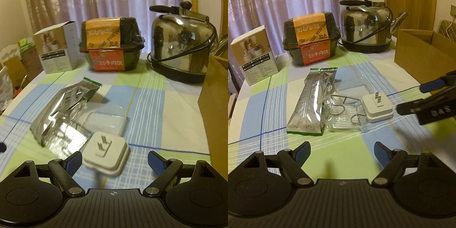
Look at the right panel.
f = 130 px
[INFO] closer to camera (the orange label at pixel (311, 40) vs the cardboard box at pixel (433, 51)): the cardboard box
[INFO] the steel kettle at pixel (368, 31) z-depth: 40.9 cm
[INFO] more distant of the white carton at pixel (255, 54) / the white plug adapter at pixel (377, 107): the white carton
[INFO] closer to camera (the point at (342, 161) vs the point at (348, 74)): the point at (342, 161)
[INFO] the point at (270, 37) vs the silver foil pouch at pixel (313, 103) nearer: the silver foil pouch at pixel (313, 103)
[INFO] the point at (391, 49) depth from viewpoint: 49.5 cm
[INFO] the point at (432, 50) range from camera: 24.1 cm
